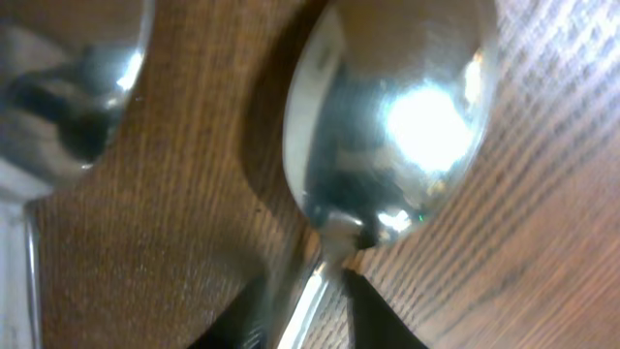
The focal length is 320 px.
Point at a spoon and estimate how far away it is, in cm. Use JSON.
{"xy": [392, 86], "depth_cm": 6.3}
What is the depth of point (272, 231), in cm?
8.7
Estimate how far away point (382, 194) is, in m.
0.071
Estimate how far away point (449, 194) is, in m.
0.078
